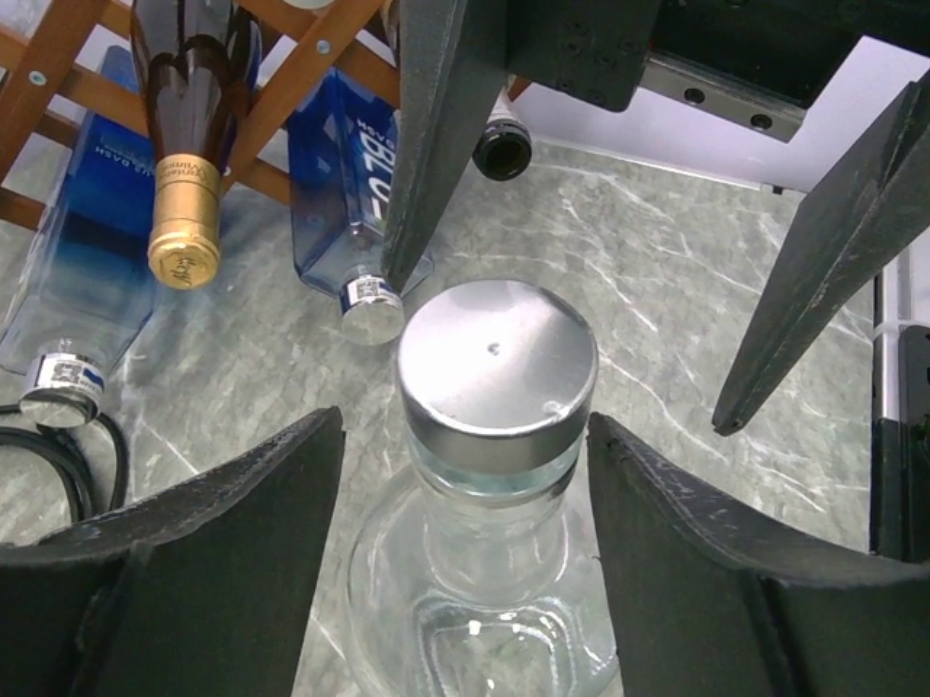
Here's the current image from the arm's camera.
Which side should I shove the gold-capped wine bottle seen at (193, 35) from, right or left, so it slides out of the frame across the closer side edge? Right
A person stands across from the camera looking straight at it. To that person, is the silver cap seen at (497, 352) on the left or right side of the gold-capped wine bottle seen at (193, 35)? Left
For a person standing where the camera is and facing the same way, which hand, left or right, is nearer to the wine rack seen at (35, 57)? Left
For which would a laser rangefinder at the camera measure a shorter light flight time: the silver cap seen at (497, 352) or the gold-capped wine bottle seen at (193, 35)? The silver cap
